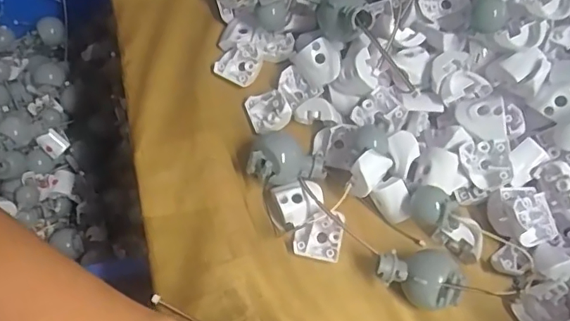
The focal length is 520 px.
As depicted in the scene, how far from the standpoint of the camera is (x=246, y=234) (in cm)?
35.0

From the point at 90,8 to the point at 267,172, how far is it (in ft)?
1.556

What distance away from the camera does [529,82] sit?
0.350 m

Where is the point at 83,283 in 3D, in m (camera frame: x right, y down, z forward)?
(-0.101, 0.061, 0.261)

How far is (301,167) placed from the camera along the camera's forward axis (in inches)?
14.10

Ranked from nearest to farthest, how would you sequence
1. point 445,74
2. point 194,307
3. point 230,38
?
point 194,307
point 445,74
point 230,38

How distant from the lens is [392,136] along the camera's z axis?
36.5cm

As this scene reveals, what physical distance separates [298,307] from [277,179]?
0.276 feet

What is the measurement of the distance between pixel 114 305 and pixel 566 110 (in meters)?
0.309

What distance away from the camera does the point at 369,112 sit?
1.239 feet

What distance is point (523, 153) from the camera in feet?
1.190

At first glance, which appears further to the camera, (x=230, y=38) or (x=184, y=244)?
(x=230, y=38)

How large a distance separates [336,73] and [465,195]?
126 millimetres

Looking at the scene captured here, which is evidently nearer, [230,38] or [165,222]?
[165,222]

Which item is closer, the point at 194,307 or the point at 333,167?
the point at 194,307

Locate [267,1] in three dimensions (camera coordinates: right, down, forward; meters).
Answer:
(-0.013, -0.116, 0.384)

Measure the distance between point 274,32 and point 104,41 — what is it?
36.8cm

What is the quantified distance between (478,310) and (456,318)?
0.053ft

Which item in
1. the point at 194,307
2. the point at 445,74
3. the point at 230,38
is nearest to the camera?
the point at 194,307

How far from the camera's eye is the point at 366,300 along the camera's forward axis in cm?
33.9

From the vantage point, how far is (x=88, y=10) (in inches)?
27.38

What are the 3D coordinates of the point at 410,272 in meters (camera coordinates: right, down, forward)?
(0.077, 0.068, 0.321)

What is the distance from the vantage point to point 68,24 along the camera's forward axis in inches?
27.37
